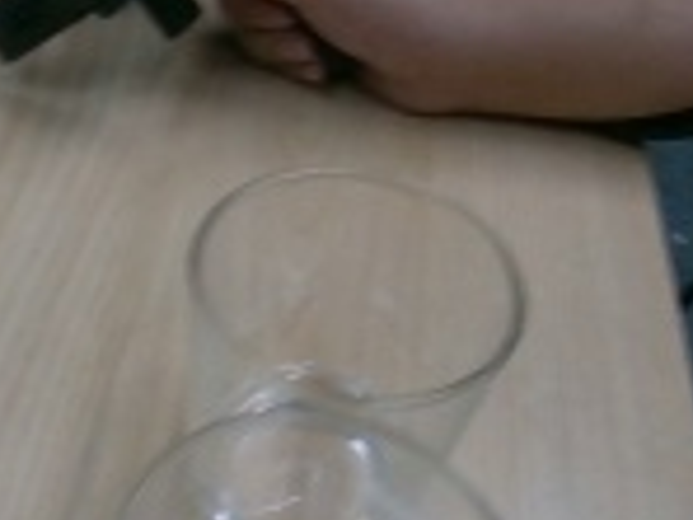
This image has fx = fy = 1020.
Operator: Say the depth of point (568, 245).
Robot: 38.1cm.
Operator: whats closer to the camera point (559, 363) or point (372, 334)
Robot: Point (372, 334).
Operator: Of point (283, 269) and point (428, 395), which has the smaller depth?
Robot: Point (428, 395).
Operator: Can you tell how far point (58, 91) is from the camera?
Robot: 40.1cm.
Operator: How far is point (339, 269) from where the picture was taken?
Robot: 28.1cm.
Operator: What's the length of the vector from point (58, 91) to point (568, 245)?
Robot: 20.1cm.
